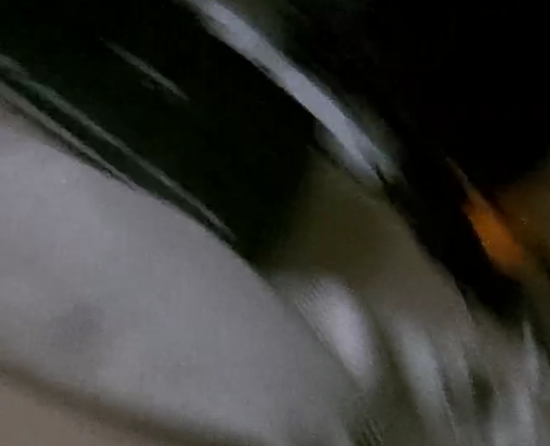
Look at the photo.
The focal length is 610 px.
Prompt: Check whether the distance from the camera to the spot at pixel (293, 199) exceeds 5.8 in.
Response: Yes.

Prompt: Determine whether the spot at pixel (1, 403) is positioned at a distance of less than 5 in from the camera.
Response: No.

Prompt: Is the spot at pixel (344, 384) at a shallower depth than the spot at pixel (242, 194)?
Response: Yes.

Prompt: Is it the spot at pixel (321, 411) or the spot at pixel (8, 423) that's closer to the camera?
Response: The spot at pixel (8, 423).

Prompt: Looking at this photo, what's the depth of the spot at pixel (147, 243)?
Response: 8.3 in.

